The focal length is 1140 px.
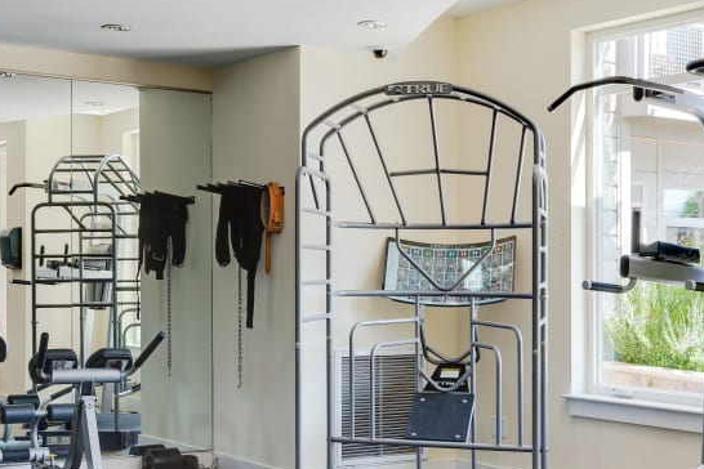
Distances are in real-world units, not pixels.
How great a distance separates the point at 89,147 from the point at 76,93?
31 cm

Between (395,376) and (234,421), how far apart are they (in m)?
0.99

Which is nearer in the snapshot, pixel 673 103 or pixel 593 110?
pixel 673 103

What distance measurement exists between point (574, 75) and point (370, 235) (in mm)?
1371

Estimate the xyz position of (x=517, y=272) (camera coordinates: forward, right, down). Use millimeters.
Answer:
(6082, 876, 203)

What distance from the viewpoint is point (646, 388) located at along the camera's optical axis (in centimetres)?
571

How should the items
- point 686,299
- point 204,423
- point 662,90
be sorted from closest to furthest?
point 662,90 < point 686,299 < point 204,423

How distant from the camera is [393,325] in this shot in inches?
249

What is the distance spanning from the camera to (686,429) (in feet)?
17.5

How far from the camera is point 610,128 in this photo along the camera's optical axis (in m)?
5.93

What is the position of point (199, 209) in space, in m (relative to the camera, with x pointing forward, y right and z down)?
(6.61, -0.89, -0.15)

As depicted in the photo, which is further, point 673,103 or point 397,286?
point 397,286

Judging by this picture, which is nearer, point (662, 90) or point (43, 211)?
point (662, 90)

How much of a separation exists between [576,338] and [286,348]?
1525mm

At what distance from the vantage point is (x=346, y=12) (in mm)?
5345

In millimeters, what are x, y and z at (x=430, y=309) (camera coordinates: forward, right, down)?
(6489, 441, 429)

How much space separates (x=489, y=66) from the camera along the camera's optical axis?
6459 millimetres

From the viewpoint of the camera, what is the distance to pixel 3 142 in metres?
6.01

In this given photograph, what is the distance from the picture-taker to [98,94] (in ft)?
20.8

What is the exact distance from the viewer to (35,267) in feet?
19.8

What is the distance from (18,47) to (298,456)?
2.72m

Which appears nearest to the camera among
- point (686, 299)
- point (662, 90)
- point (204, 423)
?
point (662, 90)

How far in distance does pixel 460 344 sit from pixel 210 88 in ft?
6.91
